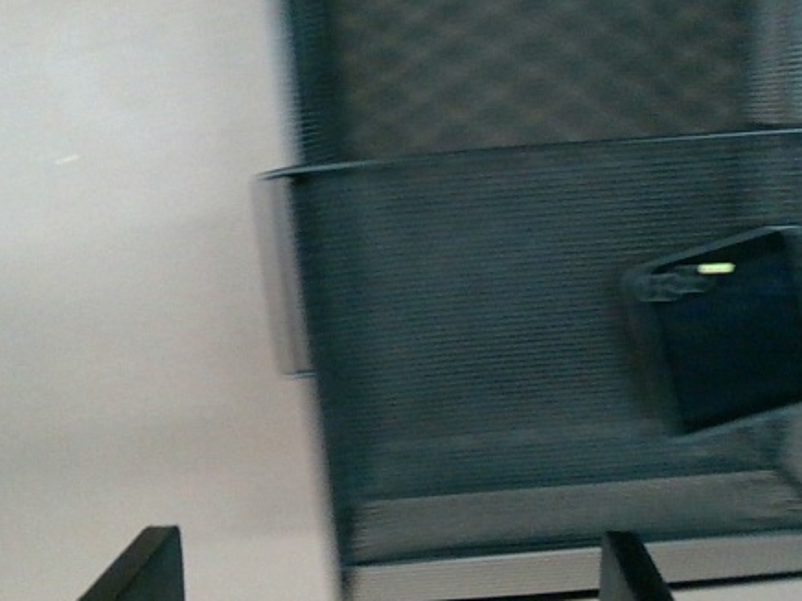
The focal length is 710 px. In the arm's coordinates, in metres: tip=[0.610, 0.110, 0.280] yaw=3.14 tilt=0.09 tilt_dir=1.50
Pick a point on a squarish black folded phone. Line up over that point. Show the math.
Squarish black folded phone: pixel (727, 329)
Spot straight below the gripper: (426, 294)
Gap right in the image ≈ 0.131 m
Gap up in the image ≈ 0.011 m, ignoring height (the point only appears below the landing spot because of the viewpoint)
Image right, in the arm's axes = (cos(yaw), sin(yaw)) = (cos(3.14), sin(3.14)) = (-1.000, 0.002)
Image up, in the arm's axes = (-sin(yaw), cos(yaw)) = (-0.002, -1.000)
Move = gap right * image right + gap up * image up = 0.131 * (-1.000, 0.002) + 0.011 * (-0.002, -1.000) = (-0.131, -0.011) m
Target = tip + move = (0.610, 0.110) + (-0.131, -0.011) = (0.479, 0.099) m
Distance to move = sqrt((-0.131)^2 + (-0.011)^2) = 0.131 m
Already lined up (within 0.02 m)? 0.131 >= 0.02, so no
